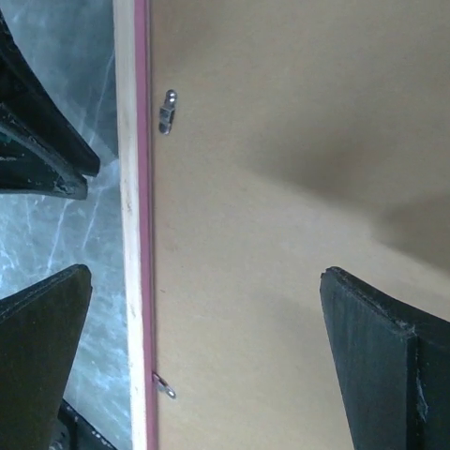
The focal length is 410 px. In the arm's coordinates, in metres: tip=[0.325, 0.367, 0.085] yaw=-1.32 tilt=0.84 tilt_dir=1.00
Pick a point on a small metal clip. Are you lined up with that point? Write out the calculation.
Small metal clip: at (168, 108)
Going straight down, the gripper lands at: (286, 232)
Error right in the image ≈ -0.068 m
Error up in the image ≈ 0.057 m
Image right, in the arm's axes = (cos(yaw), sin(yaw)) = (cos(-1.32), sin(-1.32)) = (0.248, -0.969)
Image up, in the arm's axes = (-sin(yaw), cos(yaw)) = (0.969, 0.248)
Move = error right × image right + error up × image up = -0.068 × (0.248, -0.969) + 0.057 × (0.969, 0.248) = (0.038, 0.080) m
New position = tip + move = (0.325, 0.367) + (0.038, 0.080) = (0.363, 0.447) m
Distance to move = √(0.038² + 0.080²) = 0.089 m
Lined up (within 0.02 m)? 0.089 ≥ 0.02, so no
